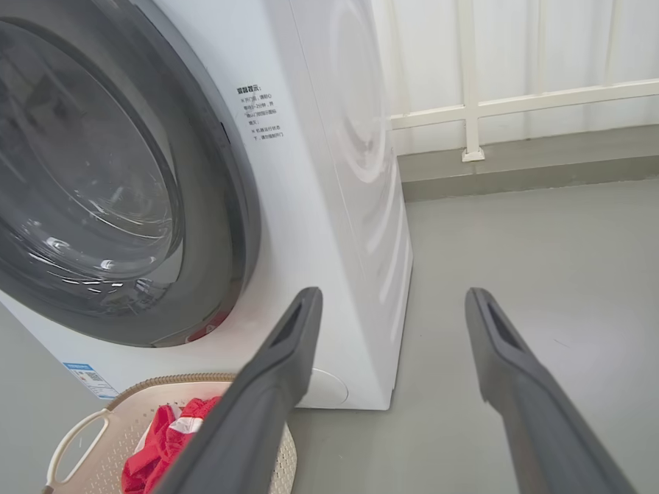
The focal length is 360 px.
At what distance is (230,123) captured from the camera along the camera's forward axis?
1.085 feet

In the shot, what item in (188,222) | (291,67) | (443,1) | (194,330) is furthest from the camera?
(443,1)

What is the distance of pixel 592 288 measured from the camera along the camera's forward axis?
640 mm

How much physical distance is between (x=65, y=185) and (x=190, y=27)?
30.1cm

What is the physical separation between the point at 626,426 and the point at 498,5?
3.432ft

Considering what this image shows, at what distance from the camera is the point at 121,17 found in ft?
0.898

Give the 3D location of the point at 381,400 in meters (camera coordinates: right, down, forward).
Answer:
(0.075, 0.226, 0.531)

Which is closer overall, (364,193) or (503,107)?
(364,193)

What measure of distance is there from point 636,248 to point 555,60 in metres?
0.618

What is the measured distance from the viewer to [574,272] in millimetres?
689

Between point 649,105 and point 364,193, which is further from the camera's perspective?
point 649,105

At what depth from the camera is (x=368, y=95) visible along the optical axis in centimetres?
53.5

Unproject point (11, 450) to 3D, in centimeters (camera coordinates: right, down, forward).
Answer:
(-60.3, 38.7, 74.4)

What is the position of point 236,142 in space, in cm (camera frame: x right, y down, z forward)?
(-8.3, -9.5, 33.6)

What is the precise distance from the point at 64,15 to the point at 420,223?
0.862 meters

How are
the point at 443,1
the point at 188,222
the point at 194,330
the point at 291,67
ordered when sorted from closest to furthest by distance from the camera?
the point at 291,67, the point at 188,222, the point at 194,330, the point at 443,1

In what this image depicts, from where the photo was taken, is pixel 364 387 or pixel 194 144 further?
pixel 364 387

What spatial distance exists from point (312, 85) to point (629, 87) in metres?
1.065

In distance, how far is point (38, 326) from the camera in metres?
0.636

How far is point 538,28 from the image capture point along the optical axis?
0.913 meters

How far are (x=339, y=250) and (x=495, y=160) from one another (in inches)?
34.50

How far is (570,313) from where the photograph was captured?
0.612 meters

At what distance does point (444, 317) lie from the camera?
0.696 metres
